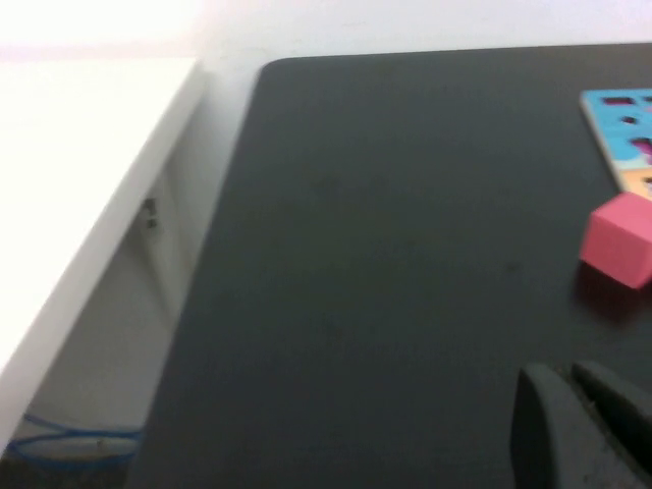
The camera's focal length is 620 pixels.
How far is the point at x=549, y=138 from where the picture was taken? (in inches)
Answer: 19.2 in from the camera.
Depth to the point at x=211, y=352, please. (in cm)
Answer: The point at x=211, y=352 sits about 34.0 cm away.
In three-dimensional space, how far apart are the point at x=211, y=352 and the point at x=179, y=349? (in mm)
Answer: That's roughly 18 mm.
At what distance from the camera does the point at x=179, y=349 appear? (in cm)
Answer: About 34.4 cm from the camera.
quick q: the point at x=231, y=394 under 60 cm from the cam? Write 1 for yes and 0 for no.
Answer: 1
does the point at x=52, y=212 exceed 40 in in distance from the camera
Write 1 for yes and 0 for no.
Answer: 0
